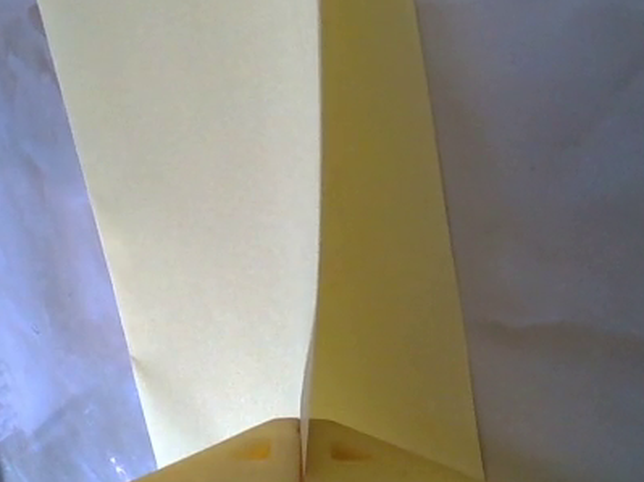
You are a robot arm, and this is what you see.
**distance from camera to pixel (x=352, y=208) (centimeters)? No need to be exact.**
9 cm

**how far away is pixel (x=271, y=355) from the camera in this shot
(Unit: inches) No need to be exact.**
4 in

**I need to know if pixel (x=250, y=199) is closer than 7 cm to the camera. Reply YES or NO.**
NO

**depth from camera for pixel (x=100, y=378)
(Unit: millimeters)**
188 mm

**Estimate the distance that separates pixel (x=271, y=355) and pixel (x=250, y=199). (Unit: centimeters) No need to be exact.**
3 cm

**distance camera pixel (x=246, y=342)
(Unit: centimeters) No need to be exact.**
12 cm

